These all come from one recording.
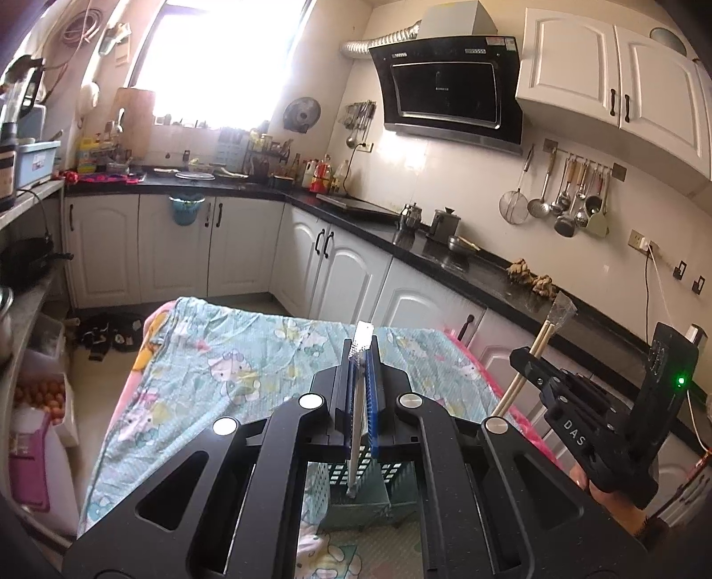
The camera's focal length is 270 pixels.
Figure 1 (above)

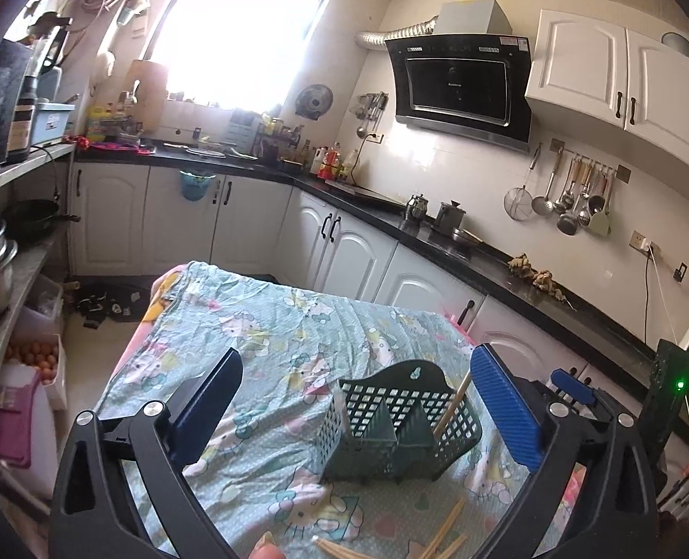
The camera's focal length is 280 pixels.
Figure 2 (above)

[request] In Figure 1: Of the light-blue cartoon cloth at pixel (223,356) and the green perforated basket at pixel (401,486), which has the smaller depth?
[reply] The green perforated basket.
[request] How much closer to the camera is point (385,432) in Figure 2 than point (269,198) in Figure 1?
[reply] 3.8 feet.
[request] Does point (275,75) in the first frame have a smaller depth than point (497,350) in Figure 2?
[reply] No.
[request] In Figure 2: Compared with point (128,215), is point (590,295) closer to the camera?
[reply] Yes.
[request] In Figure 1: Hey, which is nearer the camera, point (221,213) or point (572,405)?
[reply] Point (572,405).
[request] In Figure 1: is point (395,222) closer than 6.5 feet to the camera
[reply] Yes.
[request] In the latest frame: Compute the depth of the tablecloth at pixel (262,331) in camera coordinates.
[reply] 1.7 feet.
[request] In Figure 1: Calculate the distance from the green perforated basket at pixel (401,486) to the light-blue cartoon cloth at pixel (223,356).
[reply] 1.2 feet.
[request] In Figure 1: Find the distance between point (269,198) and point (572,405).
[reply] 5.0 feet.
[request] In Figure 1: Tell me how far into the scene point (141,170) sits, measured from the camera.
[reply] 3.6 feet.
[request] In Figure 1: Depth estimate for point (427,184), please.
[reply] 4.8 feet.
